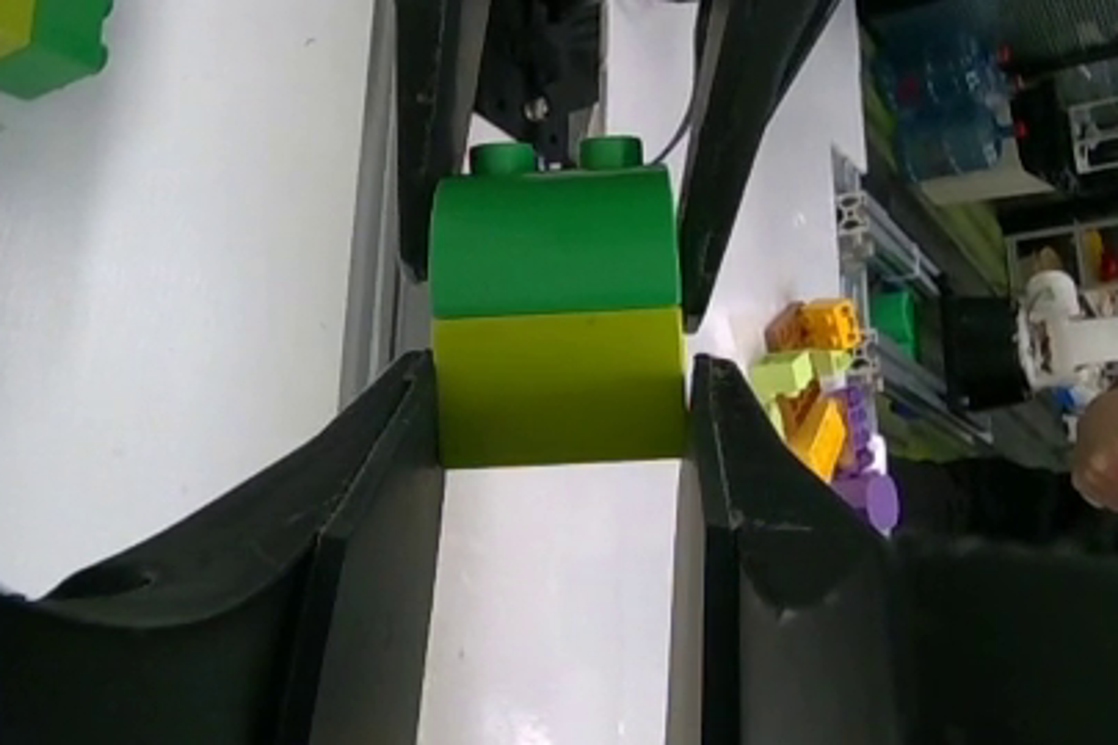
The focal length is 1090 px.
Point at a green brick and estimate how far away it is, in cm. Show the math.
Location: (525, 244)
Opposite edges: (432, 233), (674, 221)
Size in pixels = sqrt((674 - 432)^2 + (233 - 221)^2) = 242 px
Real size: about 3.1 cm
Distance = focal length * real size / size in pixels = 1090 * 3.1 / 242 = 14.0 cm
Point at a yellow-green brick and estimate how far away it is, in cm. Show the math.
Location: (536, 390)
Opposite edges: (557, 316), (564, 462)
Size in pixels = sqrt((564 - 557)^2 + (462 - 316)^2) = 146 px
Real size: about 1.9 cm
Distance = focal length * real size / size in pixels = 1090 * 1.9 / 146 = 14.2 cm
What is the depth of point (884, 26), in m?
4.335
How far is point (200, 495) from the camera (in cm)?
32.8
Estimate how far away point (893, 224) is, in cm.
97.1
